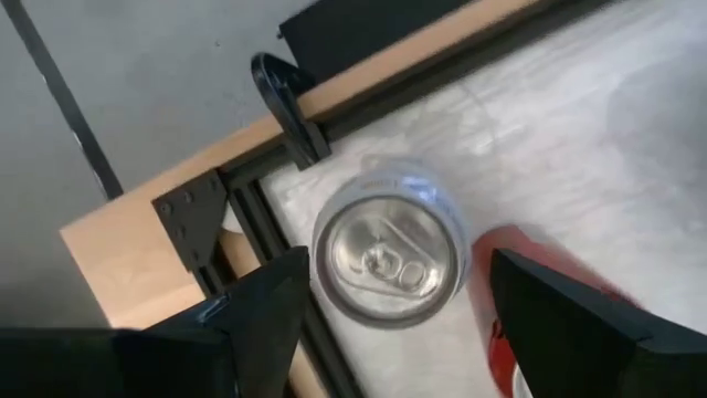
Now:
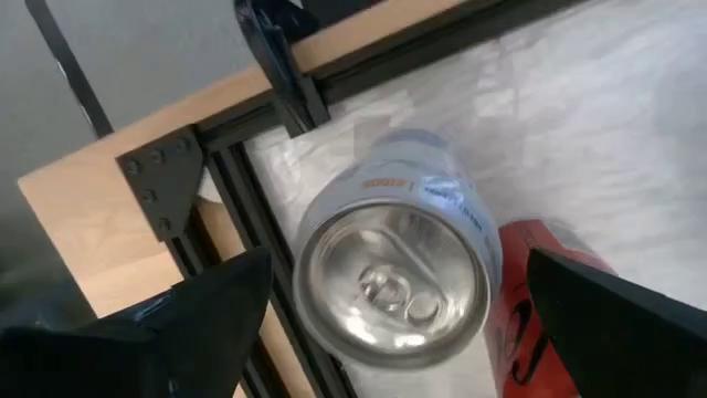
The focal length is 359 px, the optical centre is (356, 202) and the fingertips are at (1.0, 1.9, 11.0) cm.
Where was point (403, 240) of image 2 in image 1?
[393, 223]
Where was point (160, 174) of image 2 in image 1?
[190, 211]
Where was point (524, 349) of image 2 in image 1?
[497, 315]
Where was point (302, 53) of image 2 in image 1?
[305, 103]
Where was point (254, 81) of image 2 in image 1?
[267, 128]
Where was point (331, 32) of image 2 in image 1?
[328, 85]
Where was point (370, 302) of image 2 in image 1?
[372, 274]
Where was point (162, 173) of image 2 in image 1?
[192, 210]
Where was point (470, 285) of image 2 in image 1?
[445, 252]
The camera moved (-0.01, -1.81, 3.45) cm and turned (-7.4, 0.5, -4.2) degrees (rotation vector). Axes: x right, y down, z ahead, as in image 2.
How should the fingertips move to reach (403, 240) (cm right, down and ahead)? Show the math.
Same point in image 1: (393, 223)
Lens distortion: small
Without the rotation = (393, 223) rotated by (7.4, -0.5, 4.2) degrees = (390, 179)
Parallax in y = 179 - 240 = -61 px
Pixels from centre = 179 - 202 = -23 px
Depth = (focal length · move down - pixels from centre · move ahead) / parallax = (359 · (-1.81) - (-23) · 3.45) / (-61) = (-649.79 - (-79.35)) / (-61) = -570.44 / (-61) = 9.4 cm
Right of the camera = (x - centre x) · depth / focal length = (403 - 356) · 9.4 / 359 = 1.2 cm
Down from the camera = (y - centre y) · depth / focal length = (240 - 202) · 9.4 / 359 = 1.0 cm
Offset = (right, down, depth) - fingertips = (1.2, 1.0, 9.4) - (1.0, 1.9, 11.0) = (0.2, -0.9, -1.6) cm
Between the fingers? maybe
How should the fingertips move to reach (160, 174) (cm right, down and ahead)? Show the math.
Same point in image 1: (190, 211)
Lens distortion: small
Without the rotation = (190, 211) rotated by (7.4, -0.5, 4.2) degrees = (186, 152)
Parallax in x = 186 - 160 = 26 px
Pixels from centre = 186 - 356 = -170 px
Depth = (focal length · move right - pixels from centre · move ahead) / parallax = (359 · (-0.01) - (-170) · 3.45) / 26 = (-3.59 - (-586.5)) / 26 = 582.91 / 26 = 22.4 cm
Right of the camera = (x - centre x) · depth / focal length = (160 - 356) · 22.4 / 359 = -12.2 cm
Down from the camera = (y - centre y) · depth / focal length = (174 - 202) · 22.4 / 359 = -1.7 cm
Offset = (right, down, depth) - fingertips = (-12.2, -1.7, 22.4) - (1.0, 1.9, 11.0) = (-13.2, -3.6, 11.4) cm
Between the fingers? no
